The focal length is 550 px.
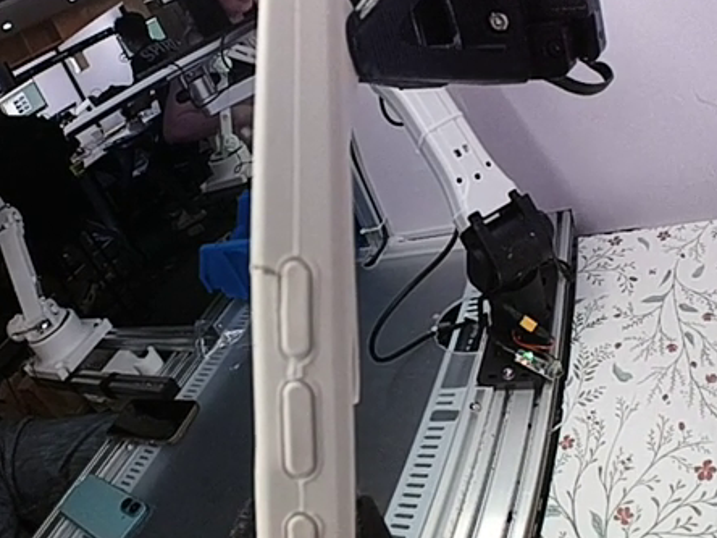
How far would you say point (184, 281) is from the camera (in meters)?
3.01

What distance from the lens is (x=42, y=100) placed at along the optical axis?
2970 millimetres

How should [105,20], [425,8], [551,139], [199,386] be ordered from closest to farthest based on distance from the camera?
[425,8]
[551,139]
[199,386]
[105,20]

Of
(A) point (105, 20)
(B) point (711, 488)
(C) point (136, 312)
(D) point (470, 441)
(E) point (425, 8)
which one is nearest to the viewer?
(E) point (425, 8)

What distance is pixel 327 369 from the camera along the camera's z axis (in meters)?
0.06

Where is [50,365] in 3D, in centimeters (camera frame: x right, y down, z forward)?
(-53.9, 17.9, 85.9)

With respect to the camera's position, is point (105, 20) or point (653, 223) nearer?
point (653, 223)

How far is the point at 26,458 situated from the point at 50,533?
29.1cm

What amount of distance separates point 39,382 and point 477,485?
0.83 metres

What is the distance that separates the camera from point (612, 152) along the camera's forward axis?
0.66 meters

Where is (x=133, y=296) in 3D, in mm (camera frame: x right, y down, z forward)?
(-1282, 167, 2967)

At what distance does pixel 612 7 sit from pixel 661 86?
115mm

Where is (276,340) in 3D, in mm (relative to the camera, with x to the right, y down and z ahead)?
(-10, 8, 64)

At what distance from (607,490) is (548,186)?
1.438 feet

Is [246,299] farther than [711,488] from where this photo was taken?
Yes

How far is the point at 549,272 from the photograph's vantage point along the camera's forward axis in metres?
0.63

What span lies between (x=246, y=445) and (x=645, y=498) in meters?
0.42

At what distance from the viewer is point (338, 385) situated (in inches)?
2.55

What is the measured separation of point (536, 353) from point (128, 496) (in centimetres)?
49.1

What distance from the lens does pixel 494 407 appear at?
1.700 feet

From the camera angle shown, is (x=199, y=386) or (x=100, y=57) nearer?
(x=199, y=386)

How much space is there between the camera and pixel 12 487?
30.45 inches

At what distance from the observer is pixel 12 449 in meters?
0.81
